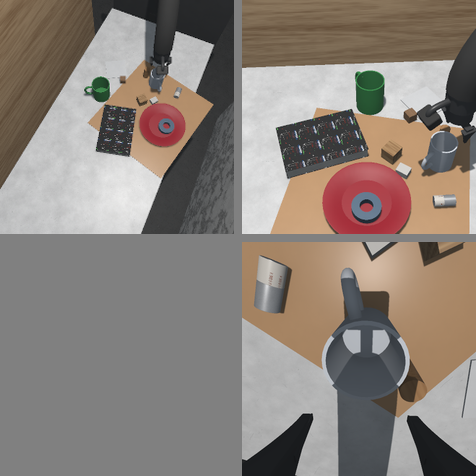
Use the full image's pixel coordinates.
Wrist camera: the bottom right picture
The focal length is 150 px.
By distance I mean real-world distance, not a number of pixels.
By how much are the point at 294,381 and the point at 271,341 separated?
0.068 meters

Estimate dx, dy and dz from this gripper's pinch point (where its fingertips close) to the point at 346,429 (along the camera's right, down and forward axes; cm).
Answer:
(-2.3, 8.3, 16.5)

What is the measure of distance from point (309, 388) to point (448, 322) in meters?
0.211

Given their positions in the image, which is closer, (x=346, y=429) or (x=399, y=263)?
(x=399, y=263)

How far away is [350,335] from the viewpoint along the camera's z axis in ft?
0.627

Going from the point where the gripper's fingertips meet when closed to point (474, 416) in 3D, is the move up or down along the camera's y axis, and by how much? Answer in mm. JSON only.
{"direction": "down", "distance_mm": 49}

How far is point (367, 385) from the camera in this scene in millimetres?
142

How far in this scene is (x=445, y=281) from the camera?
0.541 ft

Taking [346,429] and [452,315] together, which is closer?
[452,315]

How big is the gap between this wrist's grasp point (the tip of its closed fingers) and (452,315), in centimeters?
15.9

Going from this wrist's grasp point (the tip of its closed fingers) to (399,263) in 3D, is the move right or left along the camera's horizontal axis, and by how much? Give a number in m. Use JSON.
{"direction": "right", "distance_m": 0.042}

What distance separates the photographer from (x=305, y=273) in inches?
6.67

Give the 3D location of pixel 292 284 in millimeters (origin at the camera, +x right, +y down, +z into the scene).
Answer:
(-77, -85, 175)

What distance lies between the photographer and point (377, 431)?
26.5 centimetres

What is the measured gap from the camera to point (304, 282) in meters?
0.173

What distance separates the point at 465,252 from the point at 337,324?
0.153 m

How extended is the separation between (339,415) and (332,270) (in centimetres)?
21.0

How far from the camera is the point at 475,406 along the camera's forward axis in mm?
229

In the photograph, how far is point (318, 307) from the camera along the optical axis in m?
0.184

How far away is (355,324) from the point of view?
0.103m

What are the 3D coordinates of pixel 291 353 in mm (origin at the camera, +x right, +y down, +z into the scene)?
(-95, -7, 214)

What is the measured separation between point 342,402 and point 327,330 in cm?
11.7

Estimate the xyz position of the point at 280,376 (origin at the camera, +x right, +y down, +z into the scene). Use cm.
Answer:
(-11.9, 2.6, 23.0)

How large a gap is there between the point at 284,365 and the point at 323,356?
136mm
